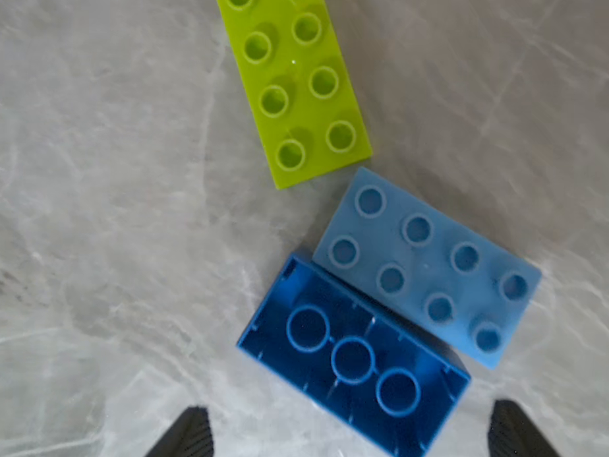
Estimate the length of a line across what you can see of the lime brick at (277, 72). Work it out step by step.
Real size ≈ 3.1 cm
Opposite edges: (242, 84), (340, 53)
Size in the image = √((340 − 242)² + (84 − 53)²) = 103 px
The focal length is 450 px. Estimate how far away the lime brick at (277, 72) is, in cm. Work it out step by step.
Depth = focal length × real size ÷ size in the image = 450 × 3.1 ÷ 103 = 13.5 cm
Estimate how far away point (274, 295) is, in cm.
13.8
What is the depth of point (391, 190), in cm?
13.5
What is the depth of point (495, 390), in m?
0.15
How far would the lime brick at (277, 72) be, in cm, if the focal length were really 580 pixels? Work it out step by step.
Depth = focal length × real size ÷ size in the image = 580 × 3.1 ÷ 103 = 17.5 cm
